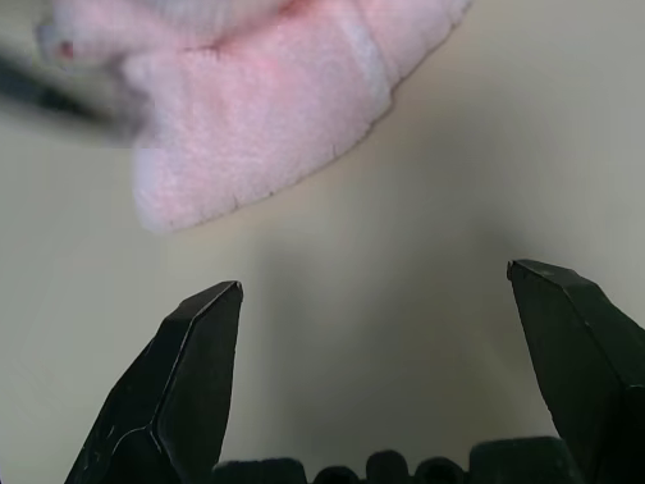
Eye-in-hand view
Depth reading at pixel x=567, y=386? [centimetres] 9.7 centimeters.
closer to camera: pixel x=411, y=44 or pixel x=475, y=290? Pixel x=475, y=290.
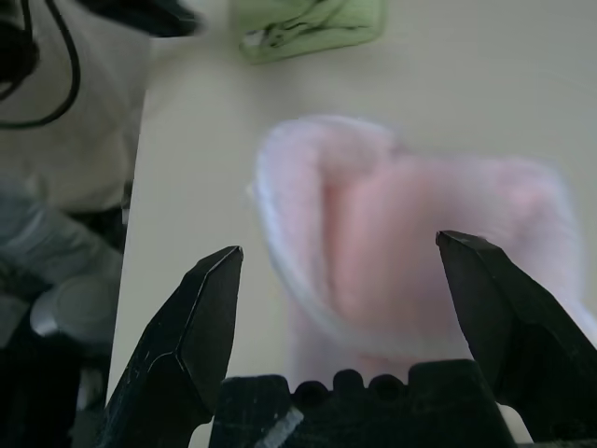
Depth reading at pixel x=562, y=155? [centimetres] 25.8 centimeters.
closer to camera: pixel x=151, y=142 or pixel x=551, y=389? Pixel x=551, y=389.
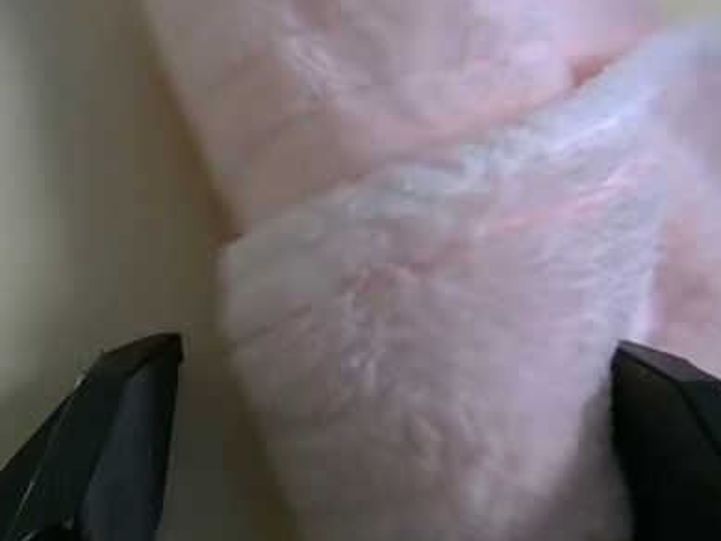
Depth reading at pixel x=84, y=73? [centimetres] 14.0 centimeters.
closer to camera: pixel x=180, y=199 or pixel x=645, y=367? Pixel x=645, y=367.
